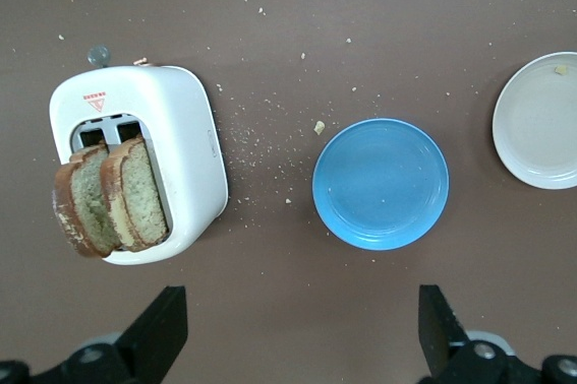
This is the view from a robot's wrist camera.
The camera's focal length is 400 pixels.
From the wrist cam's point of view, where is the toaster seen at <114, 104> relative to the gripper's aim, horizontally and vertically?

21.7 cm to the left; 8.3 cm up.

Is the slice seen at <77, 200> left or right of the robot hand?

Left.

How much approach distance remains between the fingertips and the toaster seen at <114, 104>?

25.8 cm.

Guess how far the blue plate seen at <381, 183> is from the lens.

59.1 cm.

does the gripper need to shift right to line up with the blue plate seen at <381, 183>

Yep.

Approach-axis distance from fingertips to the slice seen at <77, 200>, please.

20.5 cm.

